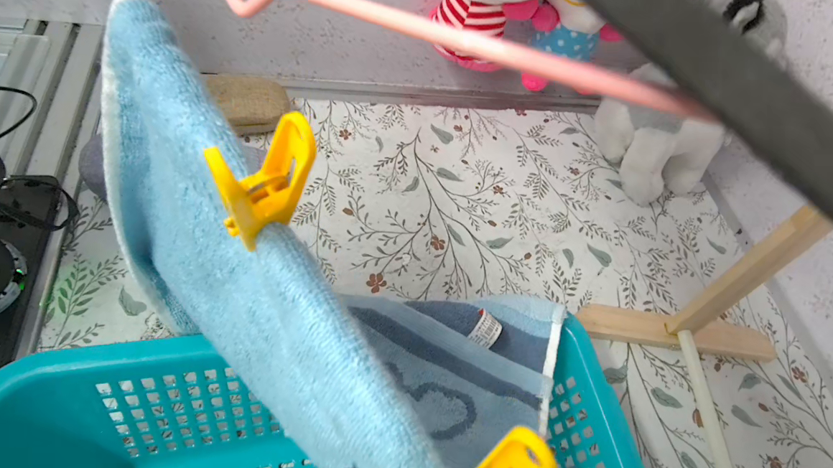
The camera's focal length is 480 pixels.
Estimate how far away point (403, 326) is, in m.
0.31
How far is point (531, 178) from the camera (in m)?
0.58
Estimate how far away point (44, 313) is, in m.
0.36
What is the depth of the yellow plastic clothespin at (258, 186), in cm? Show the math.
Actual size ≈ 2.6 cm
Edges: (222, 203), (312, 163)
Apparent size = √((312 − 222)² + (203 − 163)²) = 98 px
Distance from the camera = focal length × actual size ÷ apparent size = 480 × 2.6 ÷ 98 = 12.7 cm
